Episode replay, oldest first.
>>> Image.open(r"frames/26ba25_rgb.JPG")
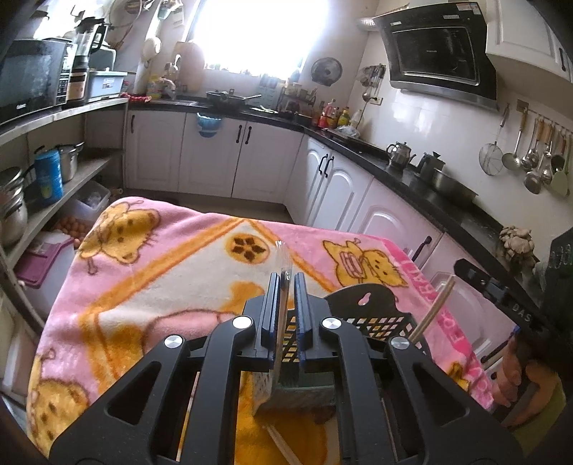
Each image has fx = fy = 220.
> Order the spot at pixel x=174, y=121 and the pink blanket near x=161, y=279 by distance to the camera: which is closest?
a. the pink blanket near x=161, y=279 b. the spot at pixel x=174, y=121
a
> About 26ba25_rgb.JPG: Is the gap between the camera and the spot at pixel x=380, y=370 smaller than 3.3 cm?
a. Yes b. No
b
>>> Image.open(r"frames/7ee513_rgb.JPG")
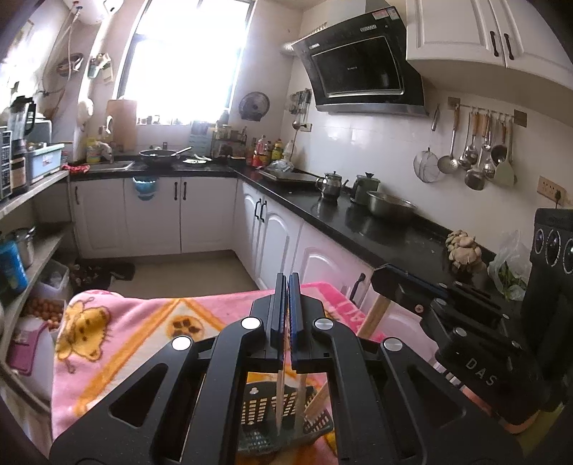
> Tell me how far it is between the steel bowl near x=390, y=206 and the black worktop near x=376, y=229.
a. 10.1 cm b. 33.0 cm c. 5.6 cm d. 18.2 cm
d
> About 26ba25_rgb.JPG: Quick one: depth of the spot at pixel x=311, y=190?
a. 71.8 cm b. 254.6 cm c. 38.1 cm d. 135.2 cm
d
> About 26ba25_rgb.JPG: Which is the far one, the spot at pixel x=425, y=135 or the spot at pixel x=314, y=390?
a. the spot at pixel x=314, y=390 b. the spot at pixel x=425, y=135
b
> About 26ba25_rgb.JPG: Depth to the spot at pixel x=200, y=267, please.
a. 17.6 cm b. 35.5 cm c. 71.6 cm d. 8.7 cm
b
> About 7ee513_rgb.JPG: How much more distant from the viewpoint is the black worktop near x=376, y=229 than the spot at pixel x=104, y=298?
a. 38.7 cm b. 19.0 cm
a
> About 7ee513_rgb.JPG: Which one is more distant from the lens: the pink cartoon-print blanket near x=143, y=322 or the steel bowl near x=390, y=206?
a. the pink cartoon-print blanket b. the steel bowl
b
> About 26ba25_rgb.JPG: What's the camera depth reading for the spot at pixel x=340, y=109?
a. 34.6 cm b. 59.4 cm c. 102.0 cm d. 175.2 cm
d
